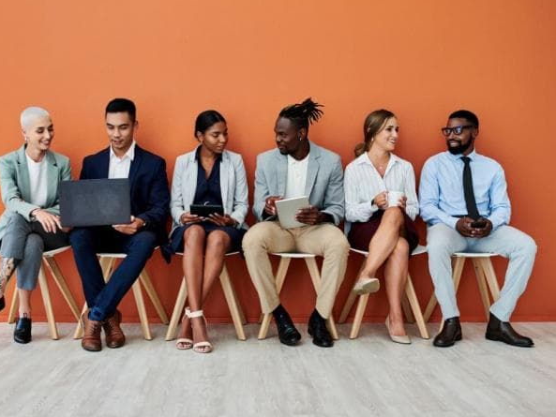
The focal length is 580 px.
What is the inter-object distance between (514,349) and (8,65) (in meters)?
3.86

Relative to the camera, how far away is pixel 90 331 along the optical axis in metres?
3.42

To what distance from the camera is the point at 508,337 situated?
3.56 m

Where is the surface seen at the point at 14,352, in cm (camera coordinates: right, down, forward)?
(-153, 84, 334)

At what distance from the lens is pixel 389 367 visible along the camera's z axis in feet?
10.1

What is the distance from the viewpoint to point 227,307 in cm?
415

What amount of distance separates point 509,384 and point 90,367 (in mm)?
2128

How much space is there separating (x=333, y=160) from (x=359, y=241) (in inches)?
22.4

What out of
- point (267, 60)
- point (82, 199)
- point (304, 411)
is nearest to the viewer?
point (304, 411)

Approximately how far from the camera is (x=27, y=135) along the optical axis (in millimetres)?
3738

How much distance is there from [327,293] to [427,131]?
1.48 meters

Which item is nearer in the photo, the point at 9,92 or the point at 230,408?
the point at 230,408

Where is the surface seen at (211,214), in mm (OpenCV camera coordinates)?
(-422, 36, 3670)

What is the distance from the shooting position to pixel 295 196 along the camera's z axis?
3.96 m

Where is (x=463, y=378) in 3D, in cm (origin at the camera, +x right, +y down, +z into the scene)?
(93, 85, 292)

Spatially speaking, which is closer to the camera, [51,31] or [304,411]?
[304,411]

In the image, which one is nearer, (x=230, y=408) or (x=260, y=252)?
(x=230, y=408)

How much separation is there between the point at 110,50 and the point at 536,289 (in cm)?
352

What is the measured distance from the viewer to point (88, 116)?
13.6 feet

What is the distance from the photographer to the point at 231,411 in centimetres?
245

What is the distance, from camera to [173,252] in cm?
370

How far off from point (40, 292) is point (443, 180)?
2.96 metres

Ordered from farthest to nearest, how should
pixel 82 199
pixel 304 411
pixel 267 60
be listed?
pixel 267 60 → pixel 82 199 → pixel 304 411
